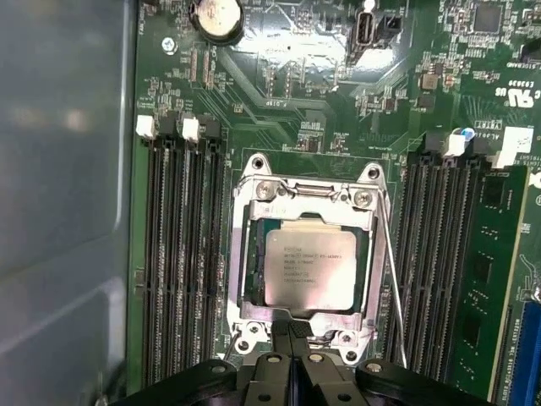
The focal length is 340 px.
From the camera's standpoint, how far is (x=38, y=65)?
105 mm

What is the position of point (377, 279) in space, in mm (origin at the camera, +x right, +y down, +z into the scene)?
(54, 36, 167)

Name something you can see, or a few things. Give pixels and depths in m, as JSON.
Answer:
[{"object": "motherboard", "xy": [279, 84], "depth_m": 0.160}, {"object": "metal-framed socket", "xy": [245, 253], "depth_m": 0.167}]

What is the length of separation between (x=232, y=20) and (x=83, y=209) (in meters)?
0.106

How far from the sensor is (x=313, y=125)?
16.2cm

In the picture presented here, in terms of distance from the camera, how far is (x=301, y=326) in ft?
0.507

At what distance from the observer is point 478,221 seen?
0.155 metres

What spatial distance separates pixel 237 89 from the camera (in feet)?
0.530

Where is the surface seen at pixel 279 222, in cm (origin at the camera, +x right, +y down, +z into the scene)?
(0.5, 0.7, 16.1)

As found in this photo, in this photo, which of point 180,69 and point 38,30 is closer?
point 38,30

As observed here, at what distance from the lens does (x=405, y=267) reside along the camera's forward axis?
16.6 centimetres

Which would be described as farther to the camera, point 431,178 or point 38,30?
point 431,178

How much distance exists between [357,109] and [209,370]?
12.8cm

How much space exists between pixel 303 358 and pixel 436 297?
0.288 ft

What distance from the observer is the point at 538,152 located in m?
0.159

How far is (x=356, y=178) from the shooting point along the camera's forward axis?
16.4cm
